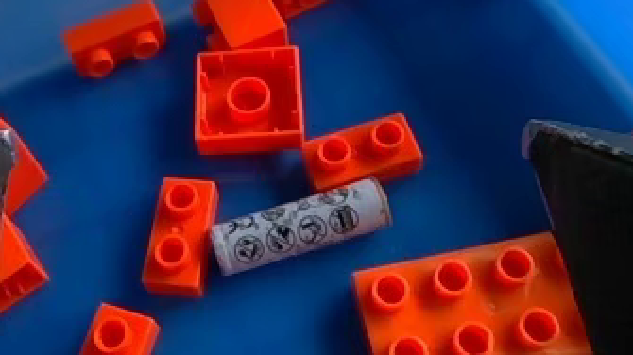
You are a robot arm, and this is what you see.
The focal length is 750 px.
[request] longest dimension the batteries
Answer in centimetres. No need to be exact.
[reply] 5
